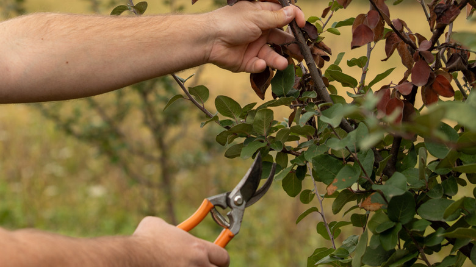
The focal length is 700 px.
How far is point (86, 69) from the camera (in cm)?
90.0
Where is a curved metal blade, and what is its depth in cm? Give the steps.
Pixel: (249, 181)
Edge pixels: (241, 196), (260, 154)
Span in pixels = √((260 - 241)² + (196 - 154)²) = 46 px
Physical span ≈ 5.4 cm
Distance = focal length × physical span / span in pixels = 700 × 5.4 / 46 = 82.2 cm
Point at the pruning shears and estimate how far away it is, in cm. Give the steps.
Pixel: (232, 202)
Edge pixels: (187, 231), (274, 165)
Span in pixels = √((274 - 187)² + (231 - 165)²) = 109 px
Physical span ≈ 13.0 cm
Distance = focal length × physical span / span in pixels = 700 × 13.0 / 109 = 83.5 cm
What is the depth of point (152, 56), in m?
0.879
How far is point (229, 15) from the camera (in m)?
0.845
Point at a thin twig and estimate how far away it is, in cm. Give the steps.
Pixel: (321, 208)
Edge pixels: (307, 162), (334, 249)
Span in pixels = √((334 - 307)² + (249 - 162)²) = 91 px
Physical span ≈ 11.3 cm
Distance = focal length × physical span / span in pixels = 700 × 11.3 / 91 = 86.9 cm
